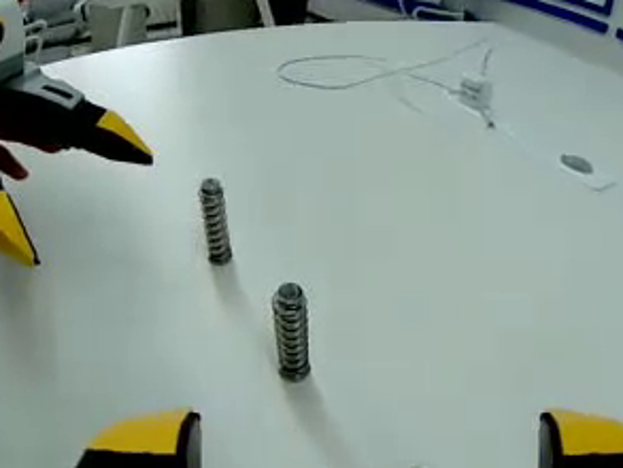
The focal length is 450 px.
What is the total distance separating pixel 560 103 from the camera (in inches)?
23.03

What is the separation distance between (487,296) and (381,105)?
1.064ft

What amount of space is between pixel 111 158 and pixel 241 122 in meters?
0.212

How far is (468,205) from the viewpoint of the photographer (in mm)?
355

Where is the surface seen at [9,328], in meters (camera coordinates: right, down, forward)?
(-0.197, 0.063, 0.238)

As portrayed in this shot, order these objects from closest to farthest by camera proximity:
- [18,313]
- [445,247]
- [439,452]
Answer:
1. [439,452]
2. [18,313]
3. [445,247]

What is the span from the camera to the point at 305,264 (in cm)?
29.6

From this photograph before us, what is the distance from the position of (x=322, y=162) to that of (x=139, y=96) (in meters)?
0.299

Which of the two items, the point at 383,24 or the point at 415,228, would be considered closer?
the point at 415,228

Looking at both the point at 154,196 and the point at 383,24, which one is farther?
the point at 383,24

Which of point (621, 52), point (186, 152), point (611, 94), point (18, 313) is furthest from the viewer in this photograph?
point (621, 52)

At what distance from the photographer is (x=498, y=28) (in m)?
1.061

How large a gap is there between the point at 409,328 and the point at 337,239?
92 millimetres

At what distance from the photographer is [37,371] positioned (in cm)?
21.6

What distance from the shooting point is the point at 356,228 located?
0.329m

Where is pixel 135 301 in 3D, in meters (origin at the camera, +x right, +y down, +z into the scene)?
(-0.111, 0.043, 0.265)

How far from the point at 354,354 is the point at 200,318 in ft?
0.300

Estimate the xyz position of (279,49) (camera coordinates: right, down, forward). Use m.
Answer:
(-0.061, -0.313, 0.722)

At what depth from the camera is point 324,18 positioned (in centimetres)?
431.3

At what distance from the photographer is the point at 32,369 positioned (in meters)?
0.216

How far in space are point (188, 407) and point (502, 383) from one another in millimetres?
165

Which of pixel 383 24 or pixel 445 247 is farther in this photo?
pixel 383 24

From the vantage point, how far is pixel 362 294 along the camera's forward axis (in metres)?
0.275
